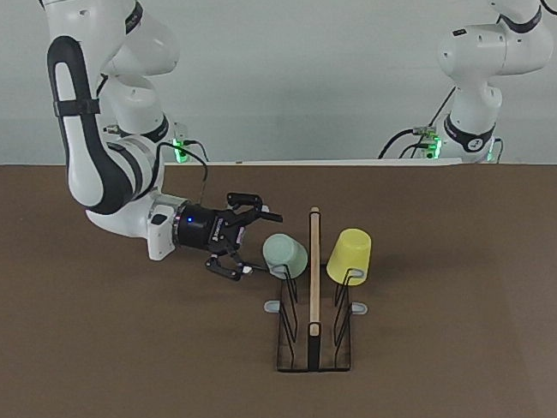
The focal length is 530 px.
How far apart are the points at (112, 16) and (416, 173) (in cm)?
73.1
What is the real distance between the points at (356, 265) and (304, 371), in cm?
21.0
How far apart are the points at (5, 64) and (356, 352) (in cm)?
150.8
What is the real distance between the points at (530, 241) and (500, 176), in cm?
19.3
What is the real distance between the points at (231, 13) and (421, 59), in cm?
62.8
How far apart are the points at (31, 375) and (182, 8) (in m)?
1.15
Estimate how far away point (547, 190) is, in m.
1.21
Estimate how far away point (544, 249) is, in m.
1.11
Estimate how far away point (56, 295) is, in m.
1.02
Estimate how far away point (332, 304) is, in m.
1.03
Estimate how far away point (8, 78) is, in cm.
171.0
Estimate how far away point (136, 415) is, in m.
0.89
